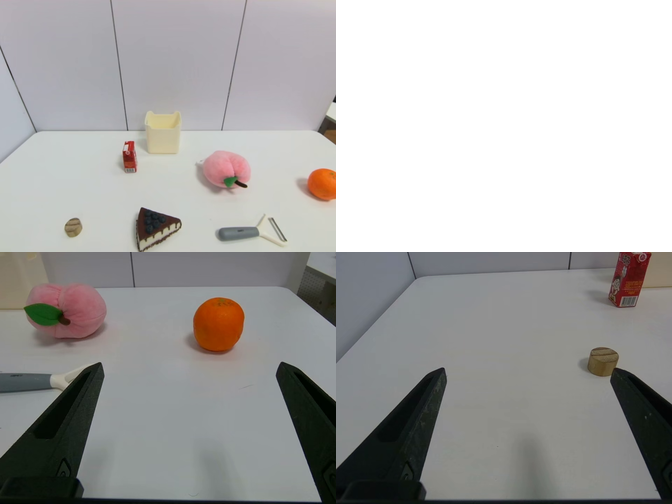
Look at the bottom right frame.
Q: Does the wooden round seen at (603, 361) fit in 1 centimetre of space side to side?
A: no
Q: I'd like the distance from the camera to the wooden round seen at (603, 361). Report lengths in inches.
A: 9.9
